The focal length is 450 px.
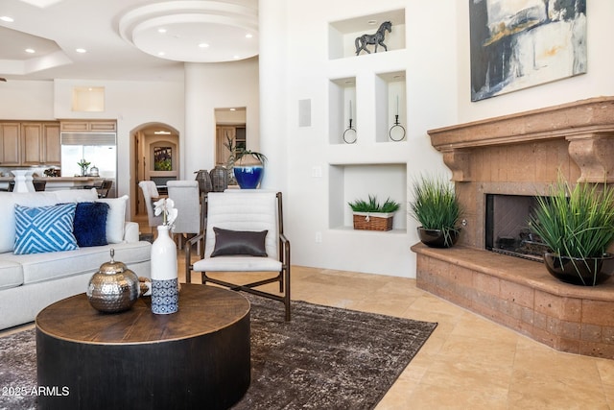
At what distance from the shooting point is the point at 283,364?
7.91 feet

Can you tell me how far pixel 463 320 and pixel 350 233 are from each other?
1899 millimetres

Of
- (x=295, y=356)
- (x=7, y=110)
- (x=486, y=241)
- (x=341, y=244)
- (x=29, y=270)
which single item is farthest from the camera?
(x=7, y=110)

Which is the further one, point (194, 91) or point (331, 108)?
point (194, 91)

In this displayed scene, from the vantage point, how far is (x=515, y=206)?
3809 mm

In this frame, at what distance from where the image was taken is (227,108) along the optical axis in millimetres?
8727

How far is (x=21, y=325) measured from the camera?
9.98 feet

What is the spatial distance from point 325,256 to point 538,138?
2.67 metres

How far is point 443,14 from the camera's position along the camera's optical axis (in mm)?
4297

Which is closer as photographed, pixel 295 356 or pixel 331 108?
pixel 295 356

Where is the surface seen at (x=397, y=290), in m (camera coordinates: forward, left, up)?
(4.07, -0.81, -0.76)

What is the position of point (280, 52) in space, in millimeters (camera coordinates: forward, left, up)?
(5195, 302, 1744)

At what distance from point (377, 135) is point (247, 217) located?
1.79 metres

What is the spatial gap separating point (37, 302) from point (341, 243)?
9.58 ft

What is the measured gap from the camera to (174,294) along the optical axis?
2055mm

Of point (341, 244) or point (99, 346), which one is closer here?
point (99, 346)

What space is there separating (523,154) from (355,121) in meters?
2.25

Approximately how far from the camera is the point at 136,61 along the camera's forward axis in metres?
8.25

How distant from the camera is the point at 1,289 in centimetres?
287

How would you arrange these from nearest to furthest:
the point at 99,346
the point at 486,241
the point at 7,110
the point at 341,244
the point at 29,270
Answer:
1. the point at 99,346
2. the point at 29,270
3. the point at 486,241
4. the point at 341,244
5. the point at 7,110

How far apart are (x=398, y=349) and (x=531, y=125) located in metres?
1.70

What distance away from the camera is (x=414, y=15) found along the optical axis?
14.6 ft

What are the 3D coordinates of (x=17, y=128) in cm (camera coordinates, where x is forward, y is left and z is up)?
(994, 632, 168)
